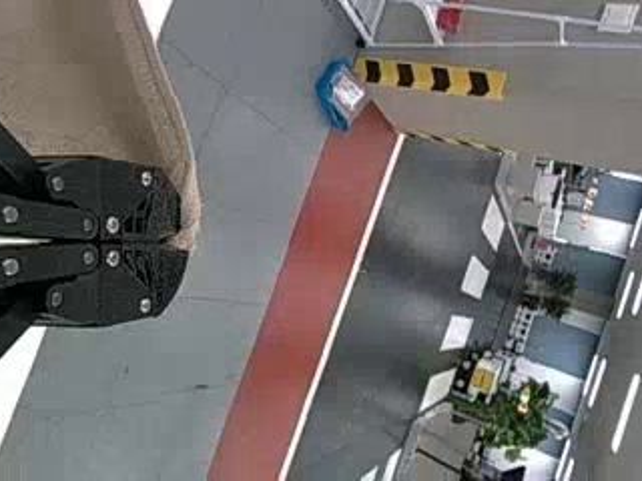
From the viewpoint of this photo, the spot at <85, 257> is 0.15 metres away.
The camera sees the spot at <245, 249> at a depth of 2.01 metres.
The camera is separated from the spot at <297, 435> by 3.06 metres.
